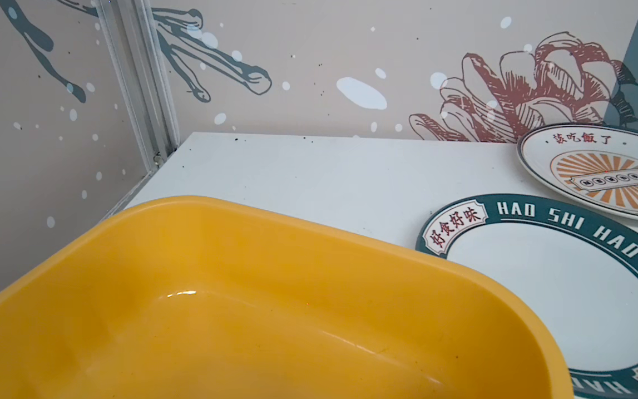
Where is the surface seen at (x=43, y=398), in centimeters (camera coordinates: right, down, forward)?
(-14.3, 9.6, 18.7)

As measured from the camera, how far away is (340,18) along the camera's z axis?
0.430 meters

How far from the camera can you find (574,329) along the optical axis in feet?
0.768

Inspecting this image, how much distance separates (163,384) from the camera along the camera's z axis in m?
0.208

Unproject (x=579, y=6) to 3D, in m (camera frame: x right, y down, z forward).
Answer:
(0.268, -0.184, 0.398)

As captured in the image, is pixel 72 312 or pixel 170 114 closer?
pixel 72 312

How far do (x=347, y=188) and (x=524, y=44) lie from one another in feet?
0.809

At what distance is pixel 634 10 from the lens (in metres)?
0.394

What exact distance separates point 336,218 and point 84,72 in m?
0.305

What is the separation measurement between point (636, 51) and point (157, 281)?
51.2 centimetres

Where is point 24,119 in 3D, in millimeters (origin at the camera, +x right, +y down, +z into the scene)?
(-262, -65, 330)

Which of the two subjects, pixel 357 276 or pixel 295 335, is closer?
pixel 357 276

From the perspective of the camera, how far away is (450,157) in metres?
0.428

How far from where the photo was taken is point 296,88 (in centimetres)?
47.2

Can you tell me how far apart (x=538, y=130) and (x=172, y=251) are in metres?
0.407

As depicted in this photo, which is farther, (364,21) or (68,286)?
(364,21)

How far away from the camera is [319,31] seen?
0.439 metres

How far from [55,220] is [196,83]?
0.224 m

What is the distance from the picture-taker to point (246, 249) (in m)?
0.231

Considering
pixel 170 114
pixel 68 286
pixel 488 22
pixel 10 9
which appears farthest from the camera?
pixel 170 114

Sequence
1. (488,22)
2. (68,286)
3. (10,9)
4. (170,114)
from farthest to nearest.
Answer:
(170,114) → (488,22) → (10,9) → (68,286)

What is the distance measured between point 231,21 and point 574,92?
40.0 centimetres

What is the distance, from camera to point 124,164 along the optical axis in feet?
1.519
